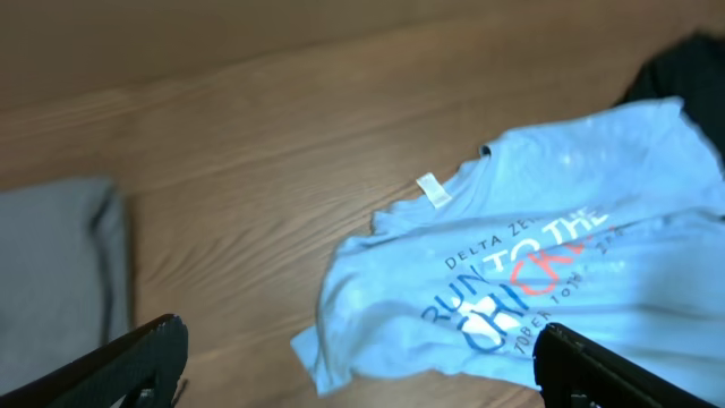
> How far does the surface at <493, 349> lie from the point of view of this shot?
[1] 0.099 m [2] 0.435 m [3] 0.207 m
[2] 0.435 m
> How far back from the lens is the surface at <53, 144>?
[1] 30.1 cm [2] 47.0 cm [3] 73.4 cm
[2] 47.0 cm
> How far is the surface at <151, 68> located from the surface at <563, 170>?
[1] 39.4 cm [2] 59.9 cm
[2] 59.9 cm
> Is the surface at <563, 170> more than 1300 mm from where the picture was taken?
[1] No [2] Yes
[1] No
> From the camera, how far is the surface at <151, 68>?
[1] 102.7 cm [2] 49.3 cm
[2] 49.3 cm
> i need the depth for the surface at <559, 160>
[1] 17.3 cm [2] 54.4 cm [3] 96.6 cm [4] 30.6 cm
[2] 54.4 cm
